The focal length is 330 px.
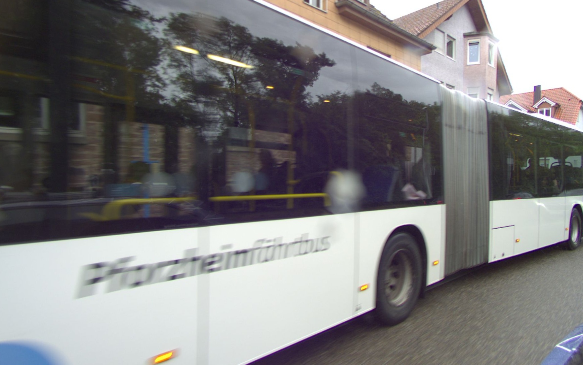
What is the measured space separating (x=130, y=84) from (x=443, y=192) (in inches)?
153

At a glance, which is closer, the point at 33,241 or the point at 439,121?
the point at 33,241

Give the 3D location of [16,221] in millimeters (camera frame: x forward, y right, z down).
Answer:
(1461, -1180, 160)

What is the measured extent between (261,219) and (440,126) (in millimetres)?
2710

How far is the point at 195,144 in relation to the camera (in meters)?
1.95

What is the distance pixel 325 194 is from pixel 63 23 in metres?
2.06

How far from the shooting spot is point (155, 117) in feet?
13.8

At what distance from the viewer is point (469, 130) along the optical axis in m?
4.75

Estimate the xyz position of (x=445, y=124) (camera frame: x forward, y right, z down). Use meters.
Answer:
(4.24, 1.98, -0.72)

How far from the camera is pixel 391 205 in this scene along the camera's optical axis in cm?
340

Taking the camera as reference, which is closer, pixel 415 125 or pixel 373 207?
pixel 373 207

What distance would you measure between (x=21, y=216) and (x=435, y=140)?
13.5 feet

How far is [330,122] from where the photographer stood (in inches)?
239

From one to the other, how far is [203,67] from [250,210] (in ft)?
10.4

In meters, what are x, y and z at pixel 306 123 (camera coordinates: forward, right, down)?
(4.77, 0.22, -0.81)

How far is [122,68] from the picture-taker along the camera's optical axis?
8.29 feet

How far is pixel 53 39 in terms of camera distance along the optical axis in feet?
5.09

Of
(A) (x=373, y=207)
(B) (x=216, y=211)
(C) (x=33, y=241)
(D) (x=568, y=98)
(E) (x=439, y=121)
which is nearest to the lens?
(A) (x=373, y=207)

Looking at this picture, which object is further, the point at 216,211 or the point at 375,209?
the point at 216,211

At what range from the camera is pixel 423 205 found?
3.77 m

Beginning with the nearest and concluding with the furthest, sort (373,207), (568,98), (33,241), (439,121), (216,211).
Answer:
(373,207)
(33,241)
(439,121)
(216,211)
(568,98)

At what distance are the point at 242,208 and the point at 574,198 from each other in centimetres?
739

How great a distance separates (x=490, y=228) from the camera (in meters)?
4.99
